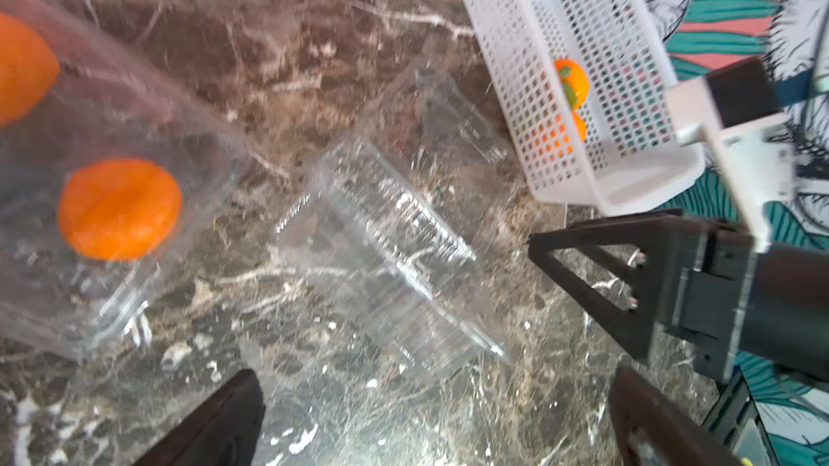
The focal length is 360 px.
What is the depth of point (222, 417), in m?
0.078
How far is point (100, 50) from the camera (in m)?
0.250
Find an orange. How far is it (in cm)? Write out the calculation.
Location: (120, 203)
Opposite edges: (119, 158), (119, 260)
Size in pixels = 260 − 158 = 102 px
Actual size ≈ 5.5 cm
Depth = focal length × actual size / size in pixels = 360 × 5.5 / 102 = 19.4 cm
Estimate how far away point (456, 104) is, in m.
0.411
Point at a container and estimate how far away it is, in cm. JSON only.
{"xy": [11, 278], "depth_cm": 20.1}
